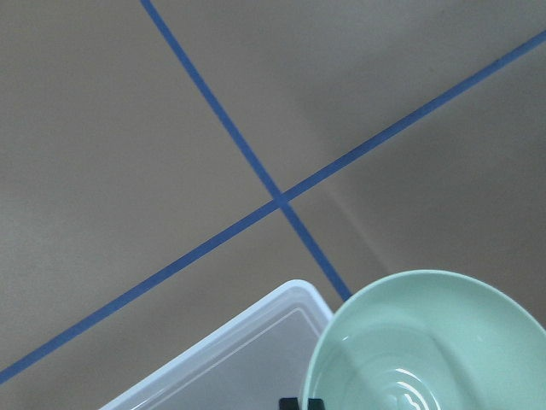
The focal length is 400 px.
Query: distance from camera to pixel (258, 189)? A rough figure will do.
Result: 0.38 metres from the camera.
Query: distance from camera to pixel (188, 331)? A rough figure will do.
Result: 0.35 metres from the camera.
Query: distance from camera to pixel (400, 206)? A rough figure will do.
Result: 0.37 metres from the camera.
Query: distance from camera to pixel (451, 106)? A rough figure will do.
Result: 0.39 metres from the camera.
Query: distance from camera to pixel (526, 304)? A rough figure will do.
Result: 0.34 metres from the camera.
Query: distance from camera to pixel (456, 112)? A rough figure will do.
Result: 0.39 metres from the camera.
